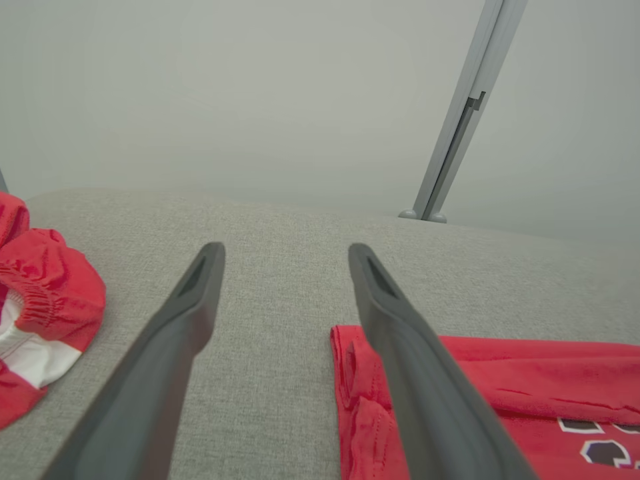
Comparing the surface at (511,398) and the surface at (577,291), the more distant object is the surface at (577,291).
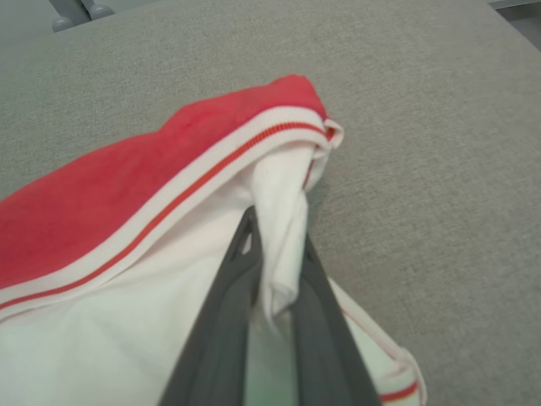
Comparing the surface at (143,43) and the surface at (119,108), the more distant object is the surface at (143,43).
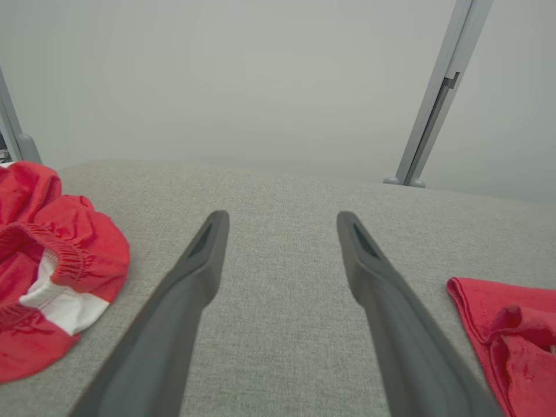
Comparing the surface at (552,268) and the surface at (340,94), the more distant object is the surface at (340,94).
